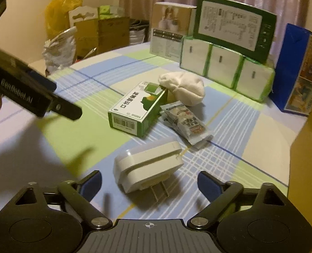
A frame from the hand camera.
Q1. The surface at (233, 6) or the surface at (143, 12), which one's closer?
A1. The surface at (233, 6)

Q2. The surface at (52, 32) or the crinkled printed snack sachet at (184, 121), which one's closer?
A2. The crinkled printed snack sachet at (184, 121)

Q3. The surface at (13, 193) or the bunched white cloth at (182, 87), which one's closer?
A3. The surface at (13, 193)

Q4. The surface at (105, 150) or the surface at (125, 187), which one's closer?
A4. The surface at (125, 187)

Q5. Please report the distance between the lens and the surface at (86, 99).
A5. 30.8 cm

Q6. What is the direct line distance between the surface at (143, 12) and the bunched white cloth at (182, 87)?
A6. 163.6 cm

